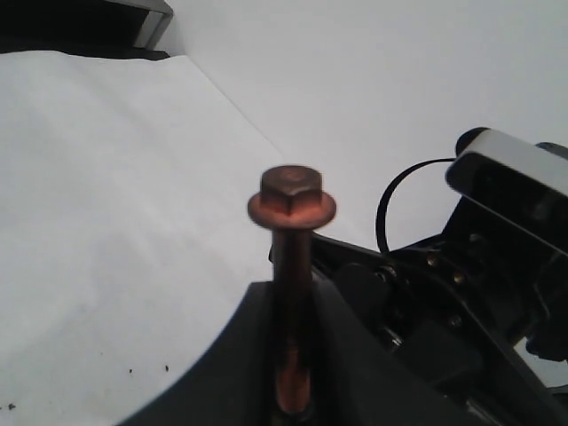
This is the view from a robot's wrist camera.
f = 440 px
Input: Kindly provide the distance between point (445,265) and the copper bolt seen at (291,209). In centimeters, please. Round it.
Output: Roughly 11 centimeters in a straight line.
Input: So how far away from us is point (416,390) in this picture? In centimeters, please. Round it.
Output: Estimated at 7 centimeters.
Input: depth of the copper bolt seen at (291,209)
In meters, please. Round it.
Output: Looks like 0.09 meters.
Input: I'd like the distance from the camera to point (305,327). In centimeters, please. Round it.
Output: Around 11 centimeters.
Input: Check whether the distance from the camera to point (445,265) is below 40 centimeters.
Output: Yes.
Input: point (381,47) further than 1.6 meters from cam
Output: No.
